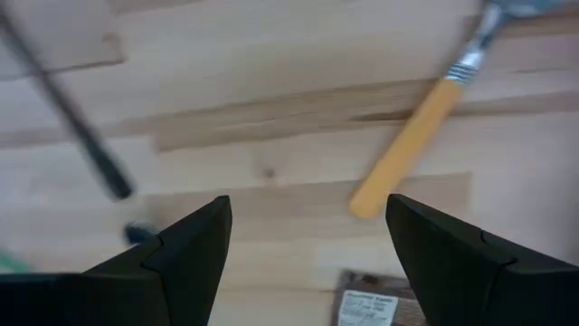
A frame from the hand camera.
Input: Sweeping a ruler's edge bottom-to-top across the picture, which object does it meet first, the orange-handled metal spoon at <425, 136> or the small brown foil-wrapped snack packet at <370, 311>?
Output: The small brown foil-wrapped snack packet.
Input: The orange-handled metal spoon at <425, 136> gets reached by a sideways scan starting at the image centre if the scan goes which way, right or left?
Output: Right.
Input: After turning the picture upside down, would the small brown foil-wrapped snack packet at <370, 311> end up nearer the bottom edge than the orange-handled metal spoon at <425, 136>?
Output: No.
